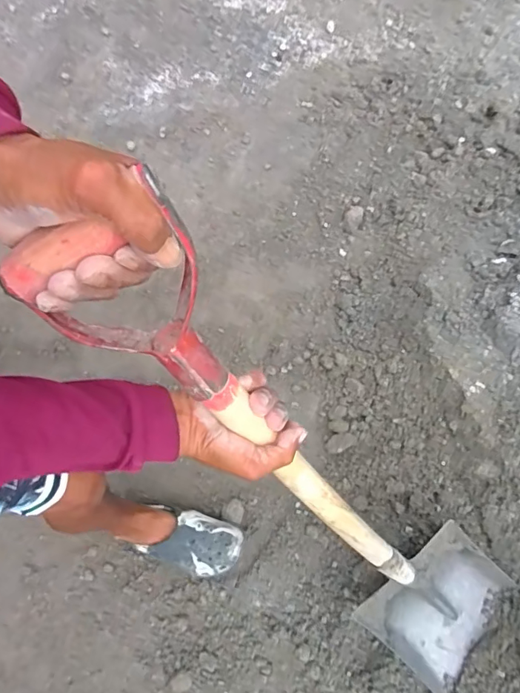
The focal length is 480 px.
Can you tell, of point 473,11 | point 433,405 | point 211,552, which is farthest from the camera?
point 473,11

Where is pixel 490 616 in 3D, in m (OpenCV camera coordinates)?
(0.408, 0.484, 0.845)

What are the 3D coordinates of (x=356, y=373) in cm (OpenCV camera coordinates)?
(20.1, 6.2, 103.4)

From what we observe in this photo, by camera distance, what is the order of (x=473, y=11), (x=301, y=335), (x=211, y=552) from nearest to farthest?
(x=211, y=552)
(x=301, y=335)
(x=473, y=11)

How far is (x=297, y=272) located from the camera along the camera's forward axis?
3.809ft

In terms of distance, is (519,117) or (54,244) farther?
(519,117)

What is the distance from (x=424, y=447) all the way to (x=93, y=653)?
2.557 feet

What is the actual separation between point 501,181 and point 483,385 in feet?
1.836

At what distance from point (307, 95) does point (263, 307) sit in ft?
1.959

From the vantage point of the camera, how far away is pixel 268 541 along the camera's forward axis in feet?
3.117

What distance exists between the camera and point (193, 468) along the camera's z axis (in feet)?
3.260

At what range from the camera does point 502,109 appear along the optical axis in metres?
1.295

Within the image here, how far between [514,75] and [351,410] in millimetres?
1019

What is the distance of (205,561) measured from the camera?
0.871 m

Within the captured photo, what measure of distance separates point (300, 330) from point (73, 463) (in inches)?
31.14

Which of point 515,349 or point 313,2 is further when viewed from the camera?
point 313,2

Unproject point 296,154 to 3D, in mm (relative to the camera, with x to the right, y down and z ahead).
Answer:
(85, -476, 1259)

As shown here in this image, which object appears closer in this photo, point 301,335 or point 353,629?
point 353,629

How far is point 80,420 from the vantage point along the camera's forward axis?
1.165ft

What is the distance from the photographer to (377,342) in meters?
1.053

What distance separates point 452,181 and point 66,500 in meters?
1.096

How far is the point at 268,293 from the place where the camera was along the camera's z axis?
1.138 meters

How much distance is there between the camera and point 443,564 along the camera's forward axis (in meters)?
0.831
